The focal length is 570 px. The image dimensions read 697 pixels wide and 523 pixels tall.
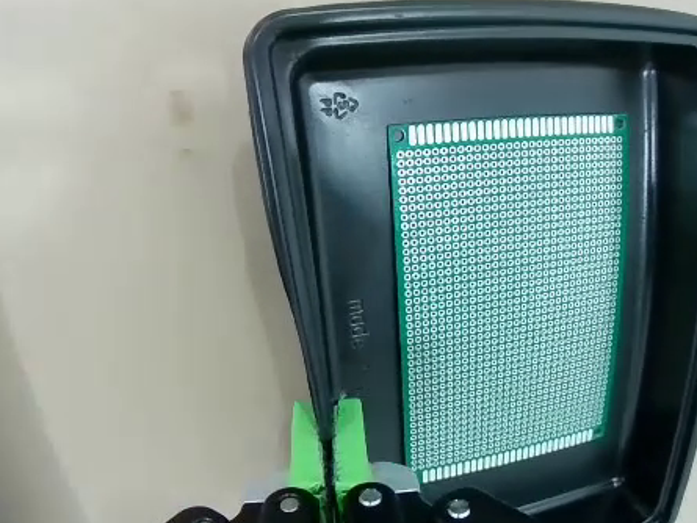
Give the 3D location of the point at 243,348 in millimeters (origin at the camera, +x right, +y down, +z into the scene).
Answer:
(-30, 25, 160)

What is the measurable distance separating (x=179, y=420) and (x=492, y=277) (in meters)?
0.102

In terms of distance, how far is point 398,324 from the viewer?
153 mm

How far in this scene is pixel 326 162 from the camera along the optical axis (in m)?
0.137

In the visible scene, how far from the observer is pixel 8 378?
0.491ft

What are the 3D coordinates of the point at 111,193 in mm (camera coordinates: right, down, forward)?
(-63, -18, 142)

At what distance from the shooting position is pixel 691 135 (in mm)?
139

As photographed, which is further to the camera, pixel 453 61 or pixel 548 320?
pixel 548 320

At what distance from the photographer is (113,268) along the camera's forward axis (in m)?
0.147

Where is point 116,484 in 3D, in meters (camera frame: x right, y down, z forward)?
(-0.076, 0.073, 0.165)

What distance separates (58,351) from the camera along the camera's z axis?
5.93 inches

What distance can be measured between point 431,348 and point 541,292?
36mm

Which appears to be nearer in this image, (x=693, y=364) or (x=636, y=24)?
(x=636, y=24)

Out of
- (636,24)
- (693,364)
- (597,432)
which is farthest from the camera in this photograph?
(597,432)

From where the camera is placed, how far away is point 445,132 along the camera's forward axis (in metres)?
0.141

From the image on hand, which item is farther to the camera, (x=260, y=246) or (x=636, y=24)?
(x=260, y=246)

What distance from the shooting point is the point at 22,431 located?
155 mm

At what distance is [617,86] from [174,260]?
13.4cm

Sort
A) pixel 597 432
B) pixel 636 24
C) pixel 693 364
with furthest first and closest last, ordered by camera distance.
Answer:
pixel 597 432 → pixel 693 364 → pixel 636 24

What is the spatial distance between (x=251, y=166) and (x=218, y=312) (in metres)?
0.042

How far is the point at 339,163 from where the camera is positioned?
138 millimetres

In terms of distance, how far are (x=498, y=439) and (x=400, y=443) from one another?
0.110 feet

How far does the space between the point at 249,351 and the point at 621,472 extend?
0.141 meters
